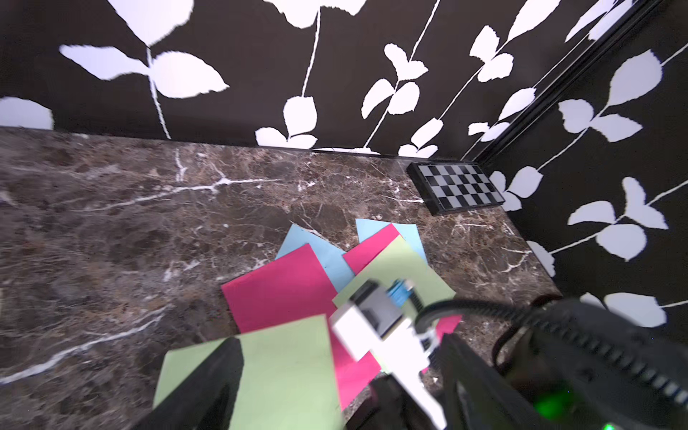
Input: By how much, and which way, is the green sheet seen at (306, 402) off to the side of the gripper? No need to be exact. Reply in plain English.
Output: Compared with the fingertips, the green sheet seen at (306, 402) sits off to the side by 1in to the left.
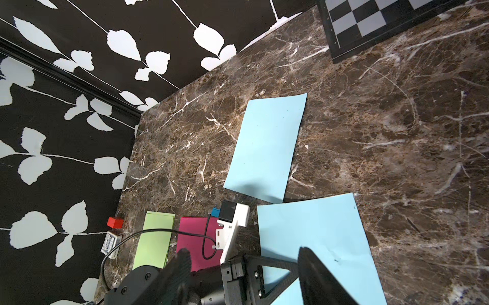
Input: By how much, and which way, is the pink sheet seen at (192, 225) off to the side of the gripper? No need to be exact. Reply in plain English.
Output: Compared with the fingertips, the pink sheet seen at (192, 225) sits off to the side by 5in to the left.
